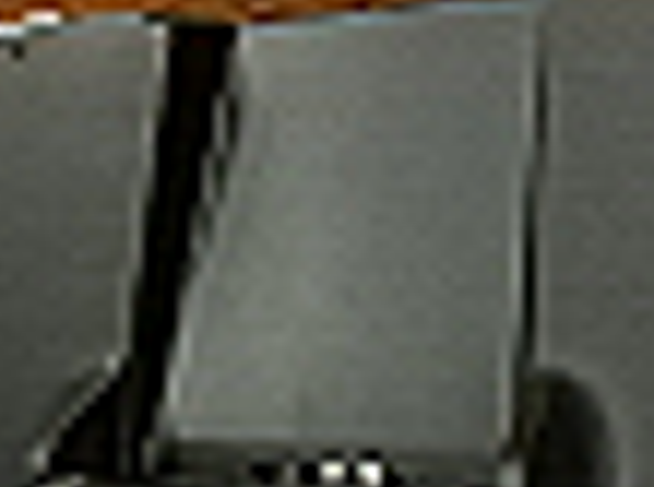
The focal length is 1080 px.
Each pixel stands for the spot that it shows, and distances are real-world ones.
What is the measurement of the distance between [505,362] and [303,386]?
9.5 cm

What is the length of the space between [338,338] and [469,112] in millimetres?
119

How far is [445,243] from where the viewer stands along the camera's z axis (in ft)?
1.59

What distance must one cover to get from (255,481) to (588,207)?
190 mm

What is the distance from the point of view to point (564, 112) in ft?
1.47

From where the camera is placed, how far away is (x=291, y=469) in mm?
476

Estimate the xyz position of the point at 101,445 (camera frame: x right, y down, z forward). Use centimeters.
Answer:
(-10.2, 9.4, 50.2)

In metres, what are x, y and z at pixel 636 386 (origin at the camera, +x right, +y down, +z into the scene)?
(0.119, 0.055, 0.399)

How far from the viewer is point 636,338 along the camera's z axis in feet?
1.33

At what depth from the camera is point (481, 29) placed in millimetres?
489

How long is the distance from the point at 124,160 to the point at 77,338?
8.9cm

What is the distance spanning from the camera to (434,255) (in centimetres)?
48.7

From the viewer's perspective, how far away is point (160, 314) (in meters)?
0.52

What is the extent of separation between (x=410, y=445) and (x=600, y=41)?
0.628ft

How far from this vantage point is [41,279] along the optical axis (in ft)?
1.77

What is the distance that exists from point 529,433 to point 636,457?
0.04 m

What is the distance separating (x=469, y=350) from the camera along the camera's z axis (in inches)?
18.40

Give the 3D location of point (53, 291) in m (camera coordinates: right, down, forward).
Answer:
(-0.130, 0.024, 0.534)
